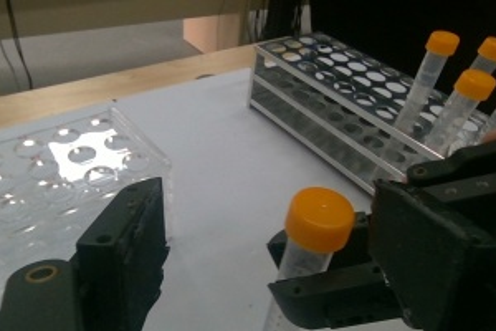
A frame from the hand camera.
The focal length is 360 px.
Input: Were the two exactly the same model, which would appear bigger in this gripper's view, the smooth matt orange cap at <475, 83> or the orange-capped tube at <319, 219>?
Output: the orange-capped tube
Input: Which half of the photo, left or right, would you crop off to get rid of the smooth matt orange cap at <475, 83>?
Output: right
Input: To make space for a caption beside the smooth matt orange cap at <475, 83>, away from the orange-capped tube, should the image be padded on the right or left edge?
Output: right
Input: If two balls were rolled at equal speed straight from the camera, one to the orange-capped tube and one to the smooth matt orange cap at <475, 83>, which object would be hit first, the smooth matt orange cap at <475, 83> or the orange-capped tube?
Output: the orange-capped tube
